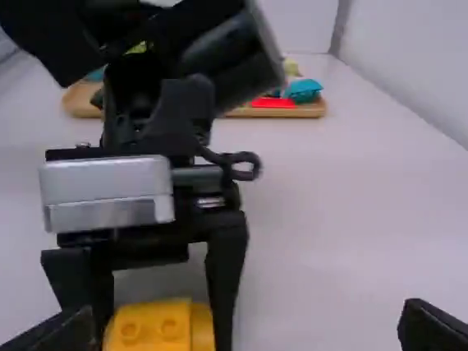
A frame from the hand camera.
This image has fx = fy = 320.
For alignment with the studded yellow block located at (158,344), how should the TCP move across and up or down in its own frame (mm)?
40 millimeters to the left; 49 millimeters down
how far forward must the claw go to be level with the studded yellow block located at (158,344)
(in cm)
about 3.2 centimeters
